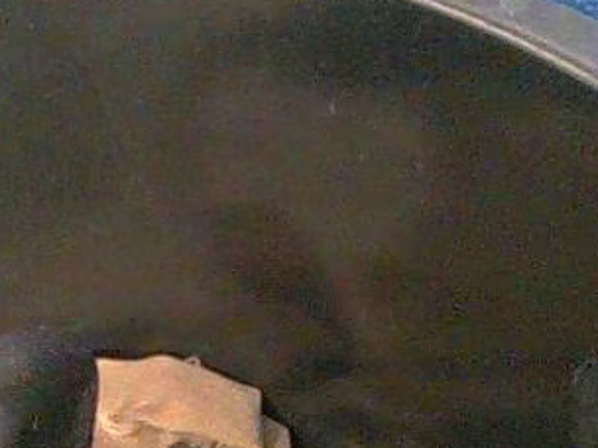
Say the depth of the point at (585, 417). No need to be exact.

10 cm

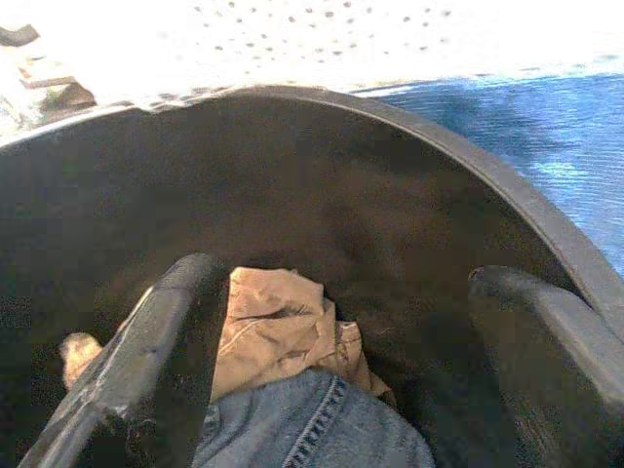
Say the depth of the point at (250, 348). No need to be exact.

26 cm

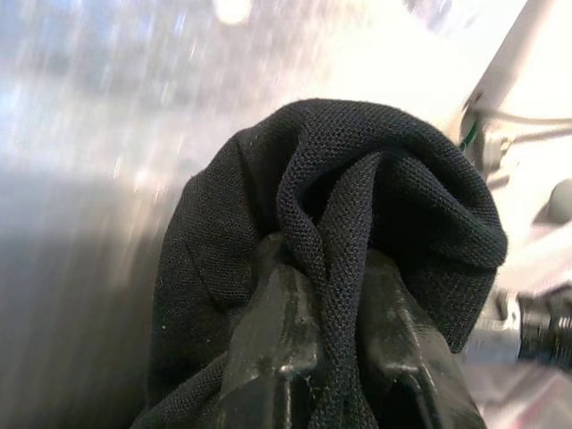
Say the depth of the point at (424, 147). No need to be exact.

7 cm

